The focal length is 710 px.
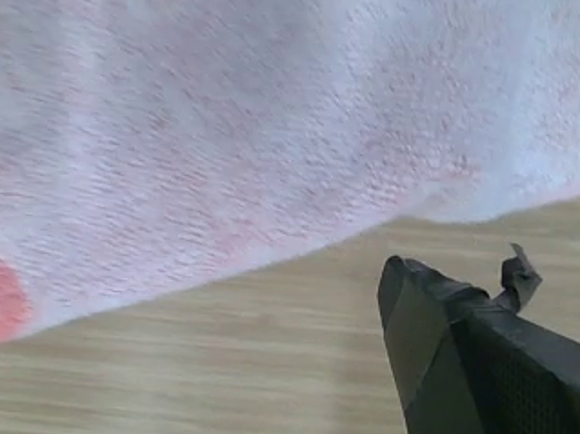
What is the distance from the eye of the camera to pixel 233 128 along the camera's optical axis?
0.671 feet

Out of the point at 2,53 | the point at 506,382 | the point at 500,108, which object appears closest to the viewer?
the point at 506,382

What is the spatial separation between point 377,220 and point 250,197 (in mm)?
40

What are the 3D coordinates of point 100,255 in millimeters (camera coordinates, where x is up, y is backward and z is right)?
(-12, -223, -61)

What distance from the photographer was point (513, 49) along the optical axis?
20.0cm

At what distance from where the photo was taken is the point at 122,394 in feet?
0.841

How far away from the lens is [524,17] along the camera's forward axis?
0.196 metres

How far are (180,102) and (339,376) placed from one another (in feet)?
0.385

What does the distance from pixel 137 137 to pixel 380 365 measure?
0.120 metres

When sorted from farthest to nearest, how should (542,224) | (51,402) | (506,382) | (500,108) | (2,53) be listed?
(51,402), (542,224), (500,108), (2,53), (506,382)

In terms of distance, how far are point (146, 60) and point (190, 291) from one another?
0.263 feet

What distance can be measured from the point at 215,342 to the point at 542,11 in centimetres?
14.3

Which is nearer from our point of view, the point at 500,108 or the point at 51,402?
the point at 500,108

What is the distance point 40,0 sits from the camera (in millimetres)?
180

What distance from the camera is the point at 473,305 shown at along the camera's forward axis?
0.389 ft

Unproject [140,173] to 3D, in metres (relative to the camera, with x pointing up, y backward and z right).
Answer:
(0.013, -0.210, -0.045)

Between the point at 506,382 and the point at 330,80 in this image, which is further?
the point at 330,80

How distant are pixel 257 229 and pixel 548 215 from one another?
8.9 centimetres

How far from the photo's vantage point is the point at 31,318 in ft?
0.769

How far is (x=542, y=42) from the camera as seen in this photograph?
0.657ft

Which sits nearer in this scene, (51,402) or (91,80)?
(91,80)

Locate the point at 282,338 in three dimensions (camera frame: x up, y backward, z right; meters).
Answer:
(-0.042, -0.248, -0.003)

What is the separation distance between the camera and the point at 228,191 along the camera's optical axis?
215 mm
